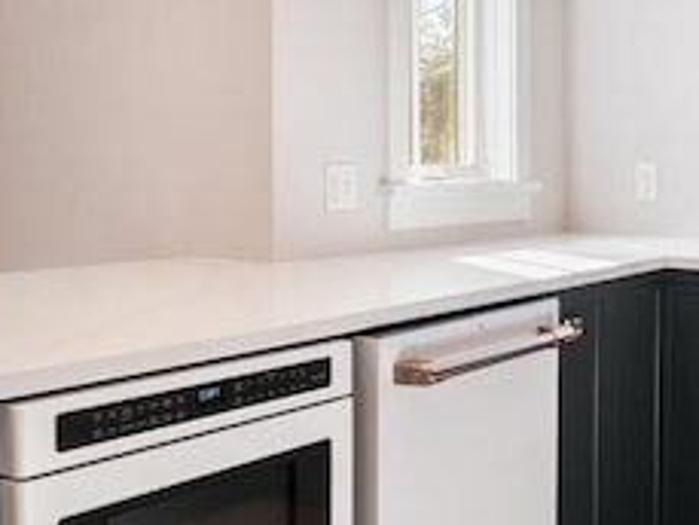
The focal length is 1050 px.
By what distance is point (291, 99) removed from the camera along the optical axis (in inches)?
94.9

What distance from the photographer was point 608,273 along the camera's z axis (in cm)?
230

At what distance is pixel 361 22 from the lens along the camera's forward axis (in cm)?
259

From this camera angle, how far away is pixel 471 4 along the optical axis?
3128 mm

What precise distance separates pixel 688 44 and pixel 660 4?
0.51 ft

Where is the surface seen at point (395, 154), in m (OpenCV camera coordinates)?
(0.12, -0.28, 2.70)

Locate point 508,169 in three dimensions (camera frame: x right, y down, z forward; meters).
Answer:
(0.49, -0.29, 3.19)

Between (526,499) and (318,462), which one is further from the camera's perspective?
(526,499)

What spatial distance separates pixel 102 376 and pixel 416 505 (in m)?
0.68

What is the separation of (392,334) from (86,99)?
1440 mm

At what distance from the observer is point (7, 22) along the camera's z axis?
3.04m

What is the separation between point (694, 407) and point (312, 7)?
1336 mm

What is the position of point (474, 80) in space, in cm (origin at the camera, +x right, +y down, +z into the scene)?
(38, -55, 316)

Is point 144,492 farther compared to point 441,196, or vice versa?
point 441,196

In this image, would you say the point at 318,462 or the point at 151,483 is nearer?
the point at 151,483

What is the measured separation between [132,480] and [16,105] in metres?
1.96

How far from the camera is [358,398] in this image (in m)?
1.68

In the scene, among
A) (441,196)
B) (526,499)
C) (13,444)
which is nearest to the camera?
(13,444)

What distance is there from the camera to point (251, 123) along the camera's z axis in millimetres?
2410

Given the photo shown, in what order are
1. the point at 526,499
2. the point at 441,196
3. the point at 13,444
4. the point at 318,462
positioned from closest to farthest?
the point at 13,444 < the point at 318,462 < the point at 526,499 < the point at 441,196

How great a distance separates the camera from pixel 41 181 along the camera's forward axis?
9.70 feet

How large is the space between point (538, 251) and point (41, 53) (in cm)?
149

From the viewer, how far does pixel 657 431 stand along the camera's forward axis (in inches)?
103
